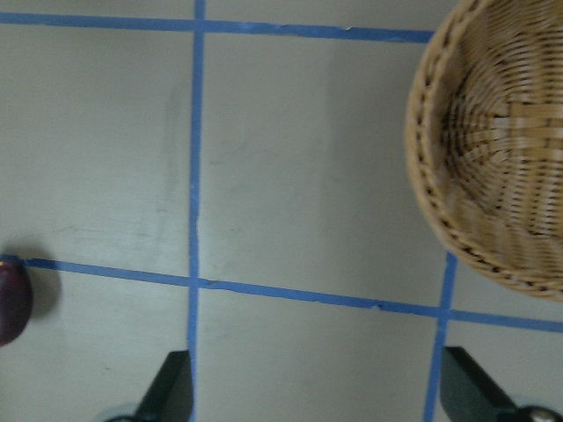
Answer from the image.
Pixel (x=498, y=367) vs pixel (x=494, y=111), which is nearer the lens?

pixel (x=494, y=111)

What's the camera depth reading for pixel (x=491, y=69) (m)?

0.320 meters

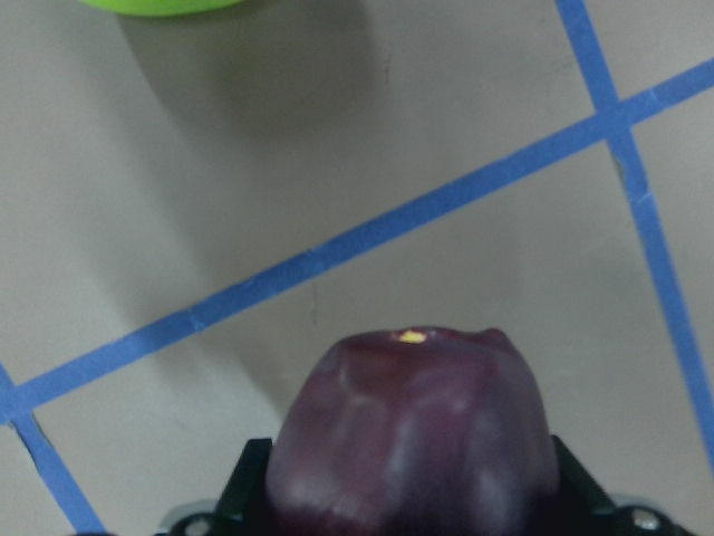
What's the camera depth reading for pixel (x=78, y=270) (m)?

0.177 meters

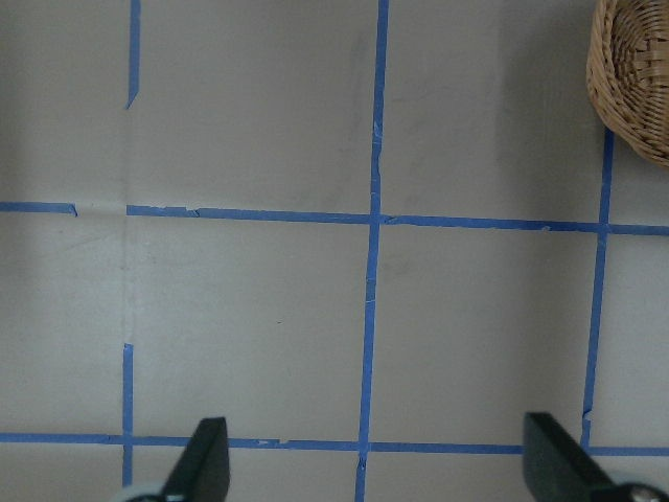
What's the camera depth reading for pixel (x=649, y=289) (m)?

0.506 meters

